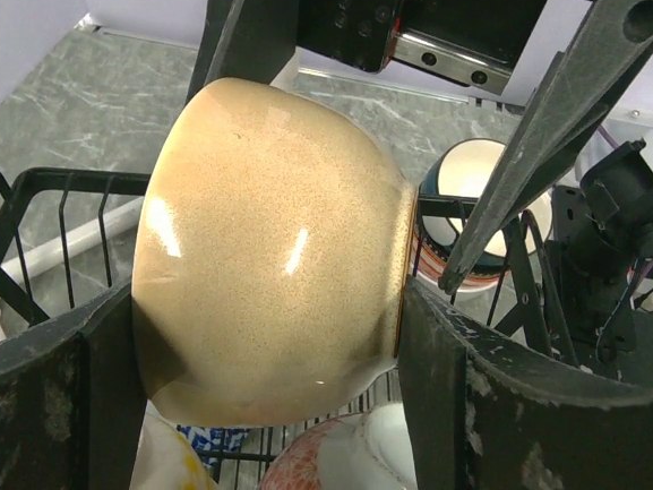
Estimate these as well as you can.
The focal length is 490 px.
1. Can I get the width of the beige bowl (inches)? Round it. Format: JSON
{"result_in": 3}
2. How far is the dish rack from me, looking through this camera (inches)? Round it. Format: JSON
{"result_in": 16}
